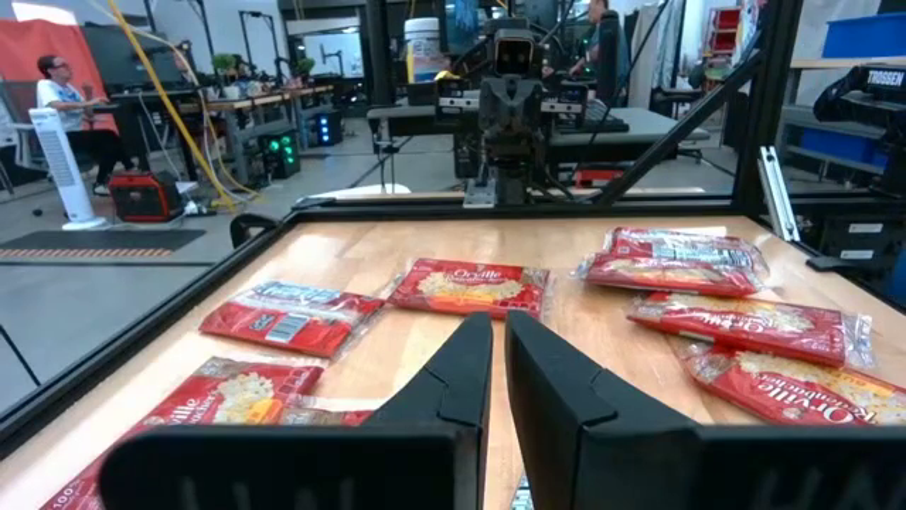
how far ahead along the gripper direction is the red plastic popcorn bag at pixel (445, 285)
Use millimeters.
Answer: Approx. 366 mm.
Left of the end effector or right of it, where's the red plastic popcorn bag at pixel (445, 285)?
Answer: Left.
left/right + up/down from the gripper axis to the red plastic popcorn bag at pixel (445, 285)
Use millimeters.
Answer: Left 24 mm and down 142 mm.
